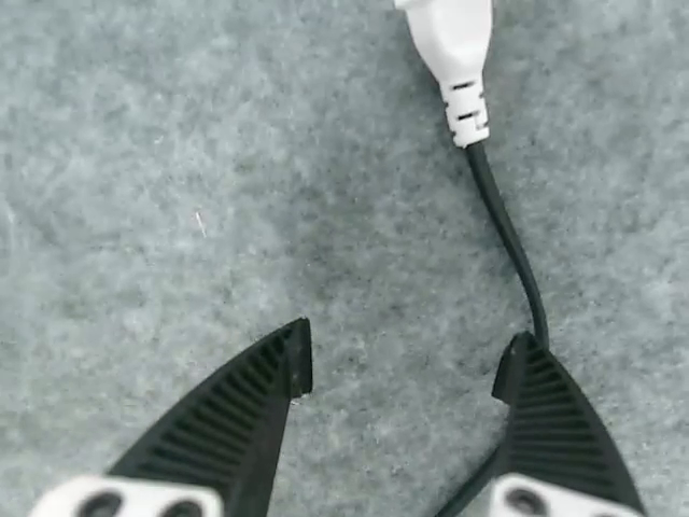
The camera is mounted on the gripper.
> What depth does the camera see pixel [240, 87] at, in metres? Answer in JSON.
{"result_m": 0.129}
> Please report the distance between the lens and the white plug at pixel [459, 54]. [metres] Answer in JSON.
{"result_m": 0.118}
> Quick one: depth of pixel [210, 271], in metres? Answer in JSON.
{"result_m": 0.138}
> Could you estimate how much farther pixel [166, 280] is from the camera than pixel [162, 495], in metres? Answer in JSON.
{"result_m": 0.066}
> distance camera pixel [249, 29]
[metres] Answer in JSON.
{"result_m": 0.127}
